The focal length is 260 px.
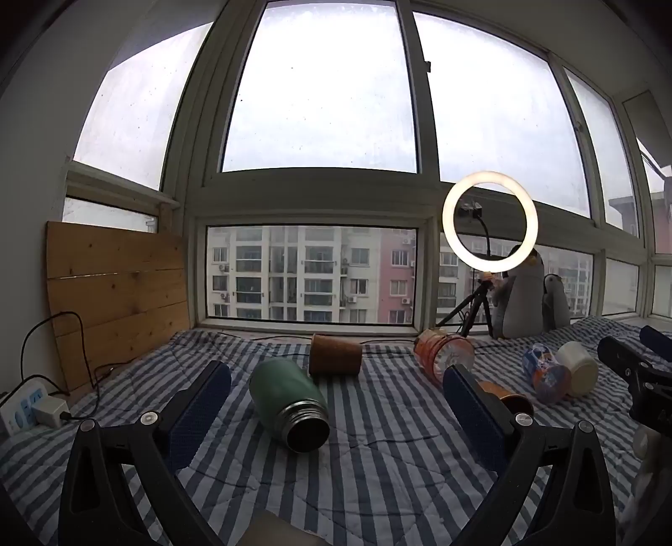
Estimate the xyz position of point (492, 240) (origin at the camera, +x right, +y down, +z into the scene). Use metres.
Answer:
(0.460, -0.139, 0.659)

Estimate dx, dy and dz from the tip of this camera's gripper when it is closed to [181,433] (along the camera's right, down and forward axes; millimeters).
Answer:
(-51, 14, -67)

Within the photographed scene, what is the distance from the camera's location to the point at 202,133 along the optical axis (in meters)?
0.630

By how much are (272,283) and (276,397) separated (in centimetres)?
53.8

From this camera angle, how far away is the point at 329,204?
66.2cm

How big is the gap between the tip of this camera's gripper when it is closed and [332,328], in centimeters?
60.5

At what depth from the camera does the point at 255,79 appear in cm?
64.1

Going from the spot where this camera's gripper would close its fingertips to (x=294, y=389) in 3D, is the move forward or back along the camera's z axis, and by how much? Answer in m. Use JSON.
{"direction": "forward", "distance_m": 0.121}

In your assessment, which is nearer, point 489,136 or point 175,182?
point 175,182

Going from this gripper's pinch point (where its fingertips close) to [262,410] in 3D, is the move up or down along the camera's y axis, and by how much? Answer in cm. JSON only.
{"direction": "down", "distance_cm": 9.6}

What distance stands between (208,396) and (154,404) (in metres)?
0.288

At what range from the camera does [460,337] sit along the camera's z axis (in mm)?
382

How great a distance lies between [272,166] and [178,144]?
0.324m

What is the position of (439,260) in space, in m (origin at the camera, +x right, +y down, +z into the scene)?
(0.288, -0.074, 0.689)

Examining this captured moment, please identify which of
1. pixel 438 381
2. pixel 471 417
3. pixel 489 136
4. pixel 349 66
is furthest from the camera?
pixel 489 136

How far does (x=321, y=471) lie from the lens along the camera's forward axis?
20.1cm

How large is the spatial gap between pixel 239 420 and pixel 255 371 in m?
0.066

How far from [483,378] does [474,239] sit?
1.371 ft

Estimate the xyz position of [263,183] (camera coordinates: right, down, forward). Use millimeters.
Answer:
(-204, -285, 655)

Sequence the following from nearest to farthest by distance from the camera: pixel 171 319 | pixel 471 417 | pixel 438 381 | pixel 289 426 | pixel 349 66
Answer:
pixel 471 417, pixel 289 426, pixel 438 381, pixel 171 319, pixel 349 66

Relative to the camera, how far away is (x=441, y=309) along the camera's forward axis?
73.8 centimetres

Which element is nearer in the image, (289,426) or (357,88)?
(289,426)

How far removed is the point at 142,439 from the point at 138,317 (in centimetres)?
55.0

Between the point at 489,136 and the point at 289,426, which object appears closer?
the point at 289,426

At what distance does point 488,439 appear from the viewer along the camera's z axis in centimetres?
6.5

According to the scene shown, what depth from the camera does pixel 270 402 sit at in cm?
24.0

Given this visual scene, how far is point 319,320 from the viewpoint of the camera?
76.1 centimetres
